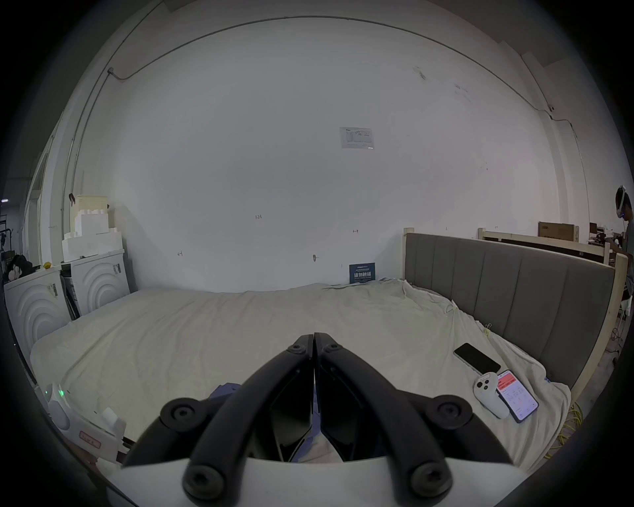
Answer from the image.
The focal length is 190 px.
I'd like the distance from the camera to the spot at (431, 321). (Unit: cm) Round it. Answer in JSON.
=> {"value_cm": 58}
From where this photo was taken, how far away is the spot at (444, 199)? (Unit: cm) Round it. Answer in JSON.
=> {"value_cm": 119}
What's nearer the camera in this picture, the spot at (475, 314) or the spot at (204, 154)? Answer in JSON.
=> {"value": "spot at (475, 314)"}
What's the camera's distance to the spot at (470, 333)? (Unit: cm) Round it. Answer in JSON.
=> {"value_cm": 44}
What depth would a depth sensor at the camera report for the spot at (212, 156)? (Unit: cm) Round it. Answer in JSON.
=> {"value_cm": 105}
Please report the distance between the lens and the spot at (274, 282). (Unit: cm) Round it. Answer in JSON.
=> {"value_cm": 120}
The spot at (475, 314) to the spot at (204, 154), how far? (Unit: cm) Round it. Answer in JSON.
=> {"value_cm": 173}
